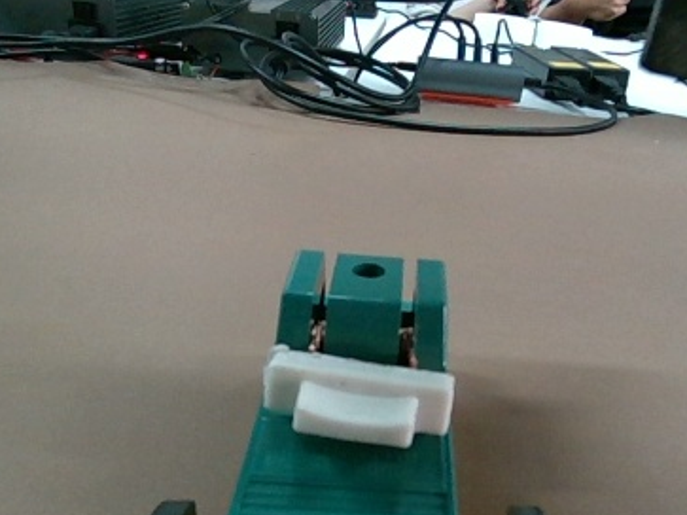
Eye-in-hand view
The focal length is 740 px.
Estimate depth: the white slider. 14.2 centimeters.
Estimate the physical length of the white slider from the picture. 3.7 centimeters.
